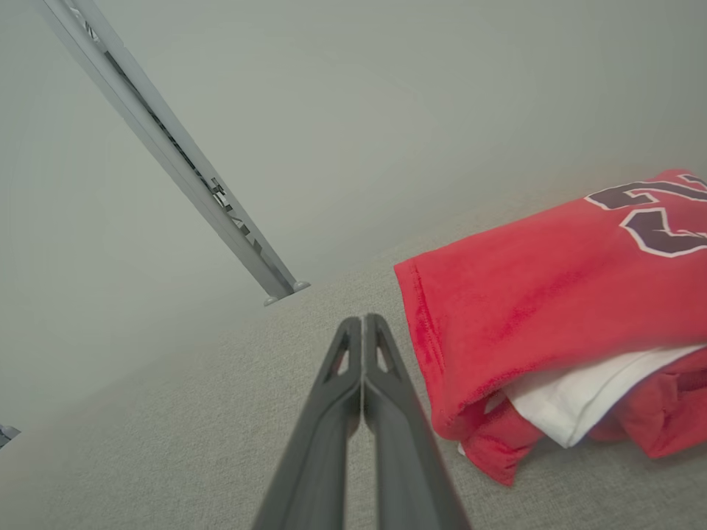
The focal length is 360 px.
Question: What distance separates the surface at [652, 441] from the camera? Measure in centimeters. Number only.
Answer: 14.0

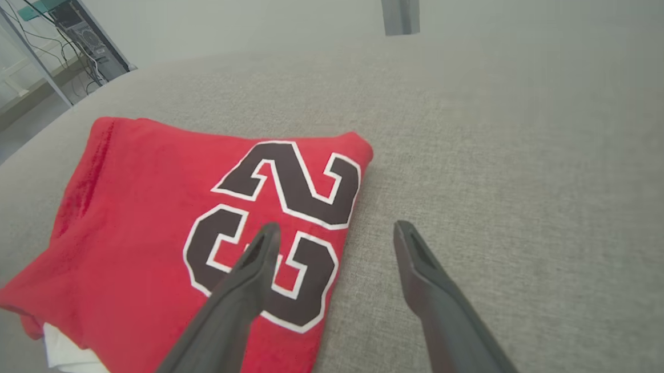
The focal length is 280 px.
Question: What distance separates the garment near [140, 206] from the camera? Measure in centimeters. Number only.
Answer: 17.1

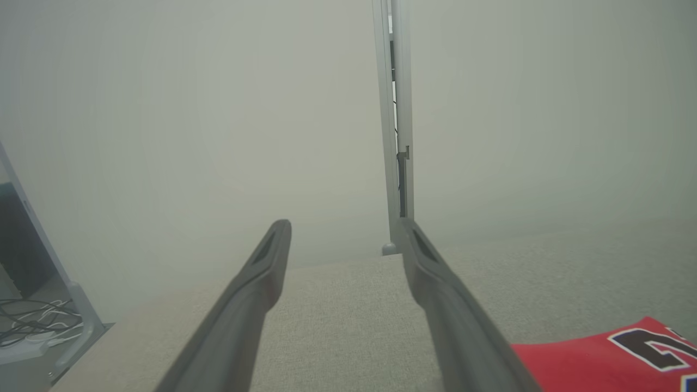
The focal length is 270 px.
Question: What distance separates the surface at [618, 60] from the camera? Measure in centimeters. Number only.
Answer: 62.0

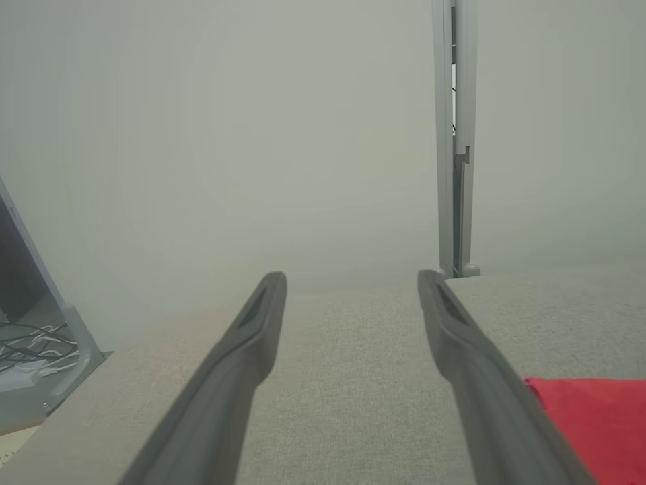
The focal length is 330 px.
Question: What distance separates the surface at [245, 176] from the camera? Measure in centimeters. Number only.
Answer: 72.1

